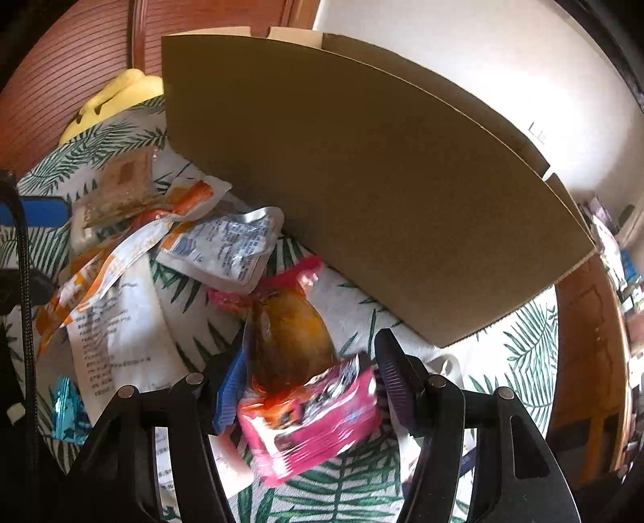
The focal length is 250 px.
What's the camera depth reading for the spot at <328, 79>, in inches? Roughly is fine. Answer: 3
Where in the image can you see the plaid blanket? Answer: No plaid blanket visible.
